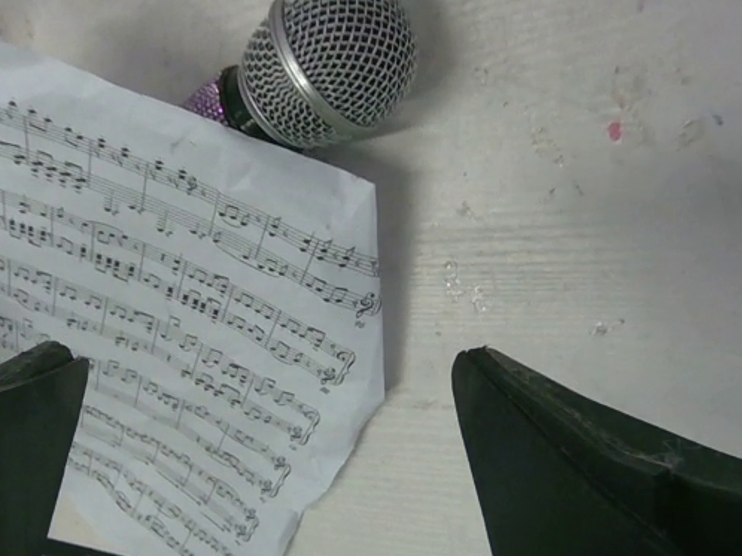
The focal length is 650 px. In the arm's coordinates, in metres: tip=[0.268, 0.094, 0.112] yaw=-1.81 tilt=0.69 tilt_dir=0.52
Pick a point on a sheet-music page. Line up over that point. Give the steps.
Sheet-music page: pixel (149, 240)
Spot straight below the gripper: (415, 224)
Gap right in the picture ≈ -0.094 m
Gap up in the picture ≈ -0.012 m
Picture right, in the arm's axes = (cos(yaw), sin(yaw)) = (cos(-1.81), sin(-1.81)) = (-0.237, -0.972)
Picture up, in the arm's axes = (-sin(yaw), cos(yaw)) = (0.972, -0.237)
Move = gap right × picture right + gap up × picture up = -0.094 × (-0.237, -0.972) + (-0.012) × (0.972, -0.237) = (0.011, 0.094) m
New position = tip + move = (0.268, 0.094) + (0.011, 0.094) = (0.279, 0.188) m
Distance to move = √(0.011² + 0.094²) = 0.095 m
Already lined up (within 0.02 m)? 0.095 ≥ 0.02, so no
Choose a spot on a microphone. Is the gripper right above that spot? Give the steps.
Microphone: pixel (316, 84)
Spot straight below the gripper: (415, 224)
Gap right in the picture ≈ -0.019 m
Gap up in the picture ≈ 0.053 m
Picture right, in the arm's axes = (cos(yaw), sin(yaw)) = (cos(-1.81), sin(-1.81)) = (-0.237, -0.972)
Picture up, in the arm's axes = (-sin(yaw), cos(yaw)) = (0.972, -0.237)
Move = gap right × picture right + gap up × picture up = -0.019 × (-0.237, -0.972) + 0.053 × (0.972, -0.237) = (0.056, 0.006) m
New position = tip + move = (0.268, 0.094) + (0.056, 0.006) = (0.324, 0.100) m
Distance to move = √(0.056² + 0.006²) = 0.056 m
Lined up (within 0.02 m)? 0.056 ≥ 0.02, so no
